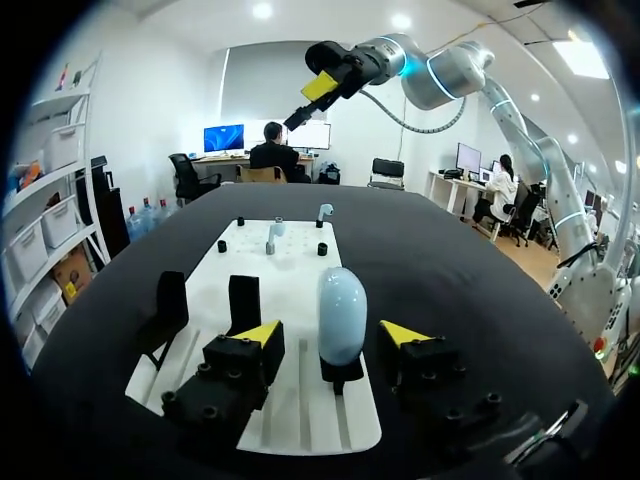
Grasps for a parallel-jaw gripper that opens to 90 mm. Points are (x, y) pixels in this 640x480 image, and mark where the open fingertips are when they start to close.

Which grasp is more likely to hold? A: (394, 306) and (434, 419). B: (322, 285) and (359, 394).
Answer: B

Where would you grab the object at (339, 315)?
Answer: [[295, 335], [380, 333]]

